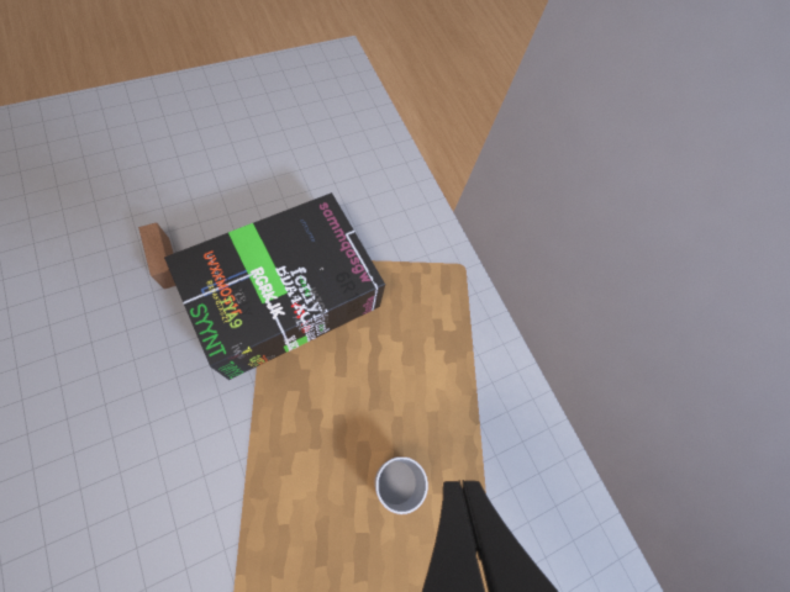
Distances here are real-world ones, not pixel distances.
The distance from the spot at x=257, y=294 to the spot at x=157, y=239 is 12.2 cm.
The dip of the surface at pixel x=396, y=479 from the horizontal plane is 0 deg.
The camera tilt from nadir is 23 deg.
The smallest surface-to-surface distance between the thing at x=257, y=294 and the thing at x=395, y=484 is 12.8 cm.
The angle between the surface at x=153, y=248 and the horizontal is 0 deg.
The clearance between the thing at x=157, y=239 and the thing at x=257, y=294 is 0.5 cm.
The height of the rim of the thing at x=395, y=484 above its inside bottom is 4.0 cm.
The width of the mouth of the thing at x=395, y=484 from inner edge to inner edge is 3.7 cm.
